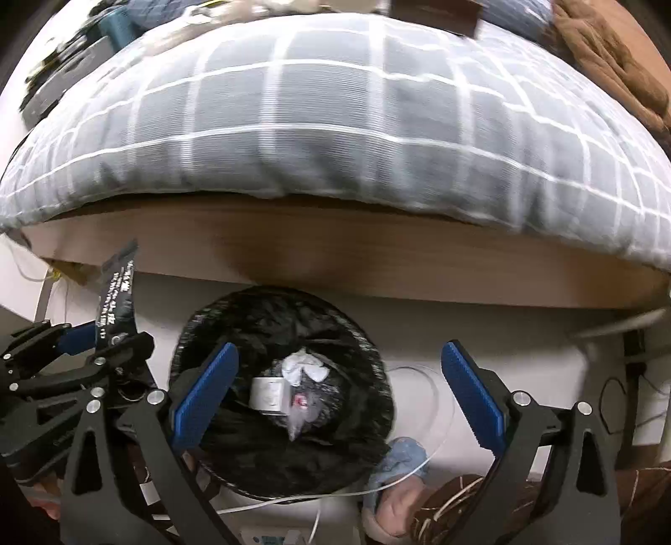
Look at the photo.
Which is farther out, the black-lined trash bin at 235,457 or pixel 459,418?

pixel 459,418

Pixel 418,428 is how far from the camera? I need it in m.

approx. 0.471 m

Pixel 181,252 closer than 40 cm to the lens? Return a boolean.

true

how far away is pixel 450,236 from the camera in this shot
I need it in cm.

approx. 18.3 cm

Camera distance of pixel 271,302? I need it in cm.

approx. 33.4 cm

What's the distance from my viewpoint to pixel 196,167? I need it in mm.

approx. 113 mm

